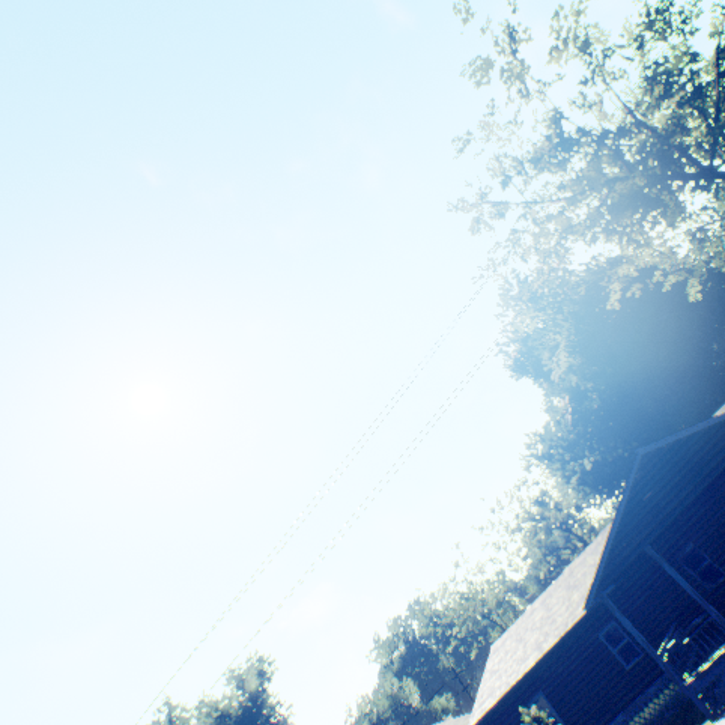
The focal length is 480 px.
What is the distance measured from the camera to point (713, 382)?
3700cm

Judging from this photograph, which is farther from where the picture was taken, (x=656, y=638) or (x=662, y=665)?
(x=656, y=638)

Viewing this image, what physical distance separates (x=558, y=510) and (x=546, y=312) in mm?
32991

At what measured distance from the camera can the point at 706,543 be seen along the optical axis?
19.8 metres

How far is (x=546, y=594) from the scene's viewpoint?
27611 millimetres

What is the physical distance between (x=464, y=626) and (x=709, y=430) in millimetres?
69297

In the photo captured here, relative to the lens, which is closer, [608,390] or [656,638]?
[656,638]

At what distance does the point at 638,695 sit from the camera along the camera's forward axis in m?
20.6

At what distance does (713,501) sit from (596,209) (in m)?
13.5

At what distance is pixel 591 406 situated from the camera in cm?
3953

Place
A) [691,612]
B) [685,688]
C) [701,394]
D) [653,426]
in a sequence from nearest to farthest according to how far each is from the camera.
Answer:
[685,688] < [691,612] < [653,426] < [701,394]

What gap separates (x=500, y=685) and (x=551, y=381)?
1052 inches

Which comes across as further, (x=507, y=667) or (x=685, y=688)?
(x=507, y=667)

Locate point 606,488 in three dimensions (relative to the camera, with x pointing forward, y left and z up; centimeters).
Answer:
(4355, -2292, -1141)

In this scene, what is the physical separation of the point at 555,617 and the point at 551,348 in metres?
23.2

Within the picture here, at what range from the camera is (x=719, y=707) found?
15197 millimetres

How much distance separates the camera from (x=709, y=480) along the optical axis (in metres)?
16.1

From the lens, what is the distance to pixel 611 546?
17782mm

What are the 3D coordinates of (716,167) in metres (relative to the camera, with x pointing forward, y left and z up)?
(19.46, -15.91, 8.72)

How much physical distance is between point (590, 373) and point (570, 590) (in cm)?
1677

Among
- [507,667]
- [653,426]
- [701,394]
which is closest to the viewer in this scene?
[507,667]

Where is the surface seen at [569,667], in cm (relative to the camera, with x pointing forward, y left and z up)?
(2254, -974, -1391)

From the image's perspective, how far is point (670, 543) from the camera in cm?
2062
